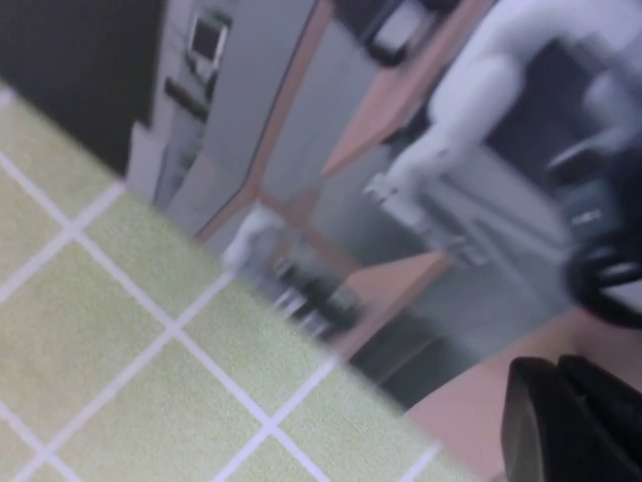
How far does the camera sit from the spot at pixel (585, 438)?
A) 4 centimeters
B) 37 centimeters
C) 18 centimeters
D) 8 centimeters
D)
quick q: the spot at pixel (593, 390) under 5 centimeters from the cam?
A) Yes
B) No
B)
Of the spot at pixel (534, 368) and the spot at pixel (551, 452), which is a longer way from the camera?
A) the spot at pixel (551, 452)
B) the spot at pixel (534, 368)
B)
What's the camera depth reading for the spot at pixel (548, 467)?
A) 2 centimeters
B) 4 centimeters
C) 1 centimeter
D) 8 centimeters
D)
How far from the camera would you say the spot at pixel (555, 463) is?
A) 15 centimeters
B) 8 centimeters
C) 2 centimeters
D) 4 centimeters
B)
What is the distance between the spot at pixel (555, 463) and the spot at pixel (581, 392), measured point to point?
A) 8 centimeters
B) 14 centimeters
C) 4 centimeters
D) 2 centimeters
D)
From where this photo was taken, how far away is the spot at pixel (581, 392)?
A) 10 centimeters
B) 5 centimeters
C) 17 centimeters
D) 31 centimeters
A)
